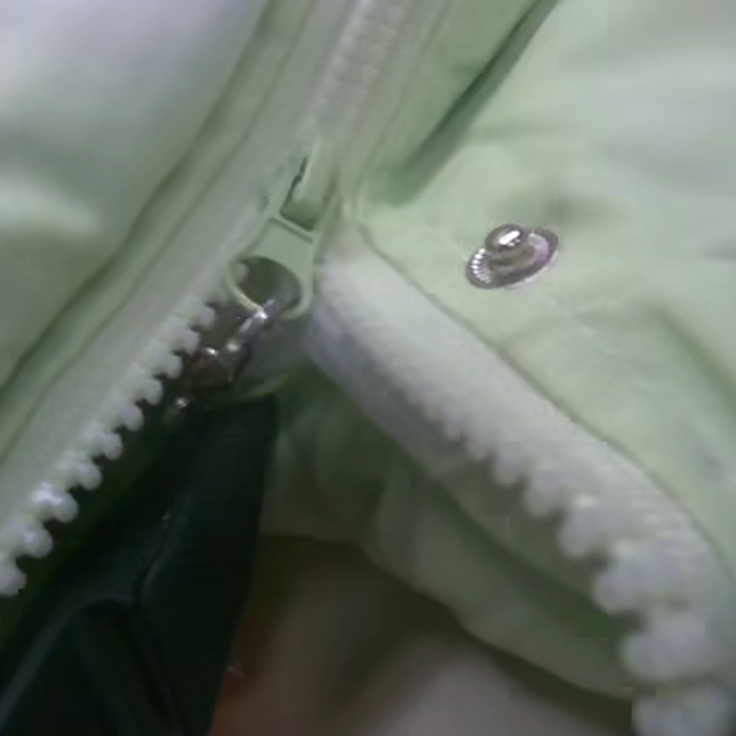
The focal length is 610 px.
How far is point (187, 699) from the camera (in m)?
0.063
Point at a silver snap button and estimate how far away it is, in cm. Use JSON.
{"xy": [512, 252], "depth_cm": 7.6}
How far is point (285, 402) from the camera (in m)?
0.084
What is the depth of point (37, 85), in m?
0.068
